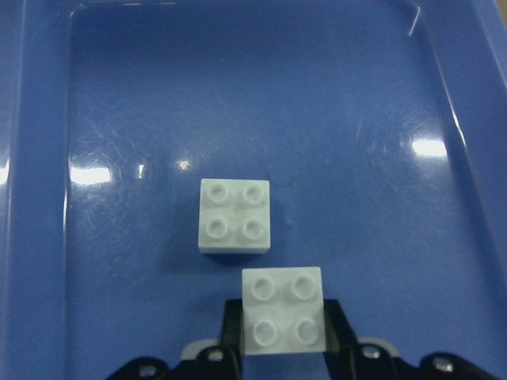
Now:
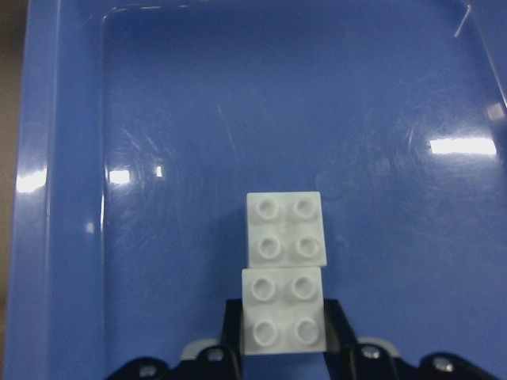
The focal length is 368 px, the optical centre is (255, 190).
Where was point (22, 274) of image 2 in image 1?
out of view
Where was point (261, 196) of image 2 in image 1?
[214, 182]
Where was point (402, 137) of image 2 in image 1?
[350, 129]
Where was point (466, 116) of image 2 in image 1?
[412, 110]
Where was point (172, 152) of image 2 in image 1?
[133, 141]
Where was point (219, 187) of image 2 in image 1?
[177, 174]
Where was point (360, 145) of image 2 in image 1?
[312, 136]
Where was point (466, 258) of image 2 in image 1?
[405, 241]
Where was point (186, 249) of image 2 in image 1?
[144, 231]
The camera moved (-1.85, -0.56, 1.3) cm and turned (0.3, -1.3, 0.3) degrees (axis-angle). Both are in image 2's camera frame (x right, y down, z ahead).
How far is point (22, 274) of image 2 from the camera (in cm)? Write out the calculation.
Same point in image 1: out of view, so can't triangulate
Depth by eye ≈ 13.2 cm
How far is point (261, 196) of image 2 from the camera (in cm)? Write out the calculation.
Same point in image 1: (214, 182)
Lens distortion: small
Without the rotation = (214, 182) rotated by (-0.3, 1.3, -0.3) degrees = (222, 184)
Shift in x = 222 - 261 = -39 px
Pixels from centre = 222 - 255 = -33 px
Depth = (focal length × move right - pixels from centre × move ahead) / shift = (368 × (-1.85) - (-33) × 1.3) / (-39) = (-680.8 - (-42.9)) / (-39) = -637.9 / (-39) = 16.4 cm
